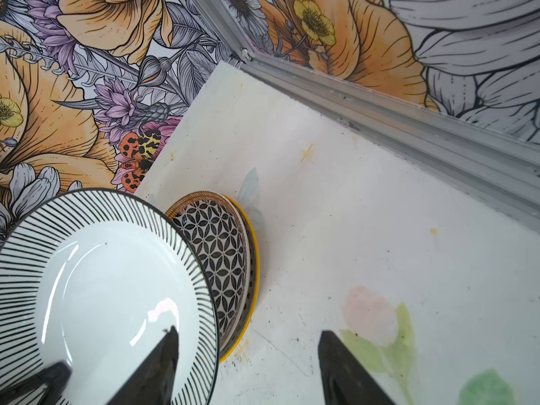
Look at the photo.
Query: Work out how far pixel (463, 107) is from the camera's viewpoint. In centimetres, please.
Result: 24.4 cm
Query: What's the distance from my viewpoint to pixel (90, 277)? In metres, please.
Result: 0.182 m
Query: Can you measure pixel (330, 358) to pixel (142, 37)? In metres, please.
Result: 0.517 m
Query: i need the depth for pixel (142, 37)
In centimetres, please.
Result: 39.6 cm
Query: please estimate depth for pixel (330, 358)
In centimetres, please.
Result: 7.7 cm
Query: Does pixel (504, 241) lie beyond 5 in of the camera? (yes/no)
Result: yes
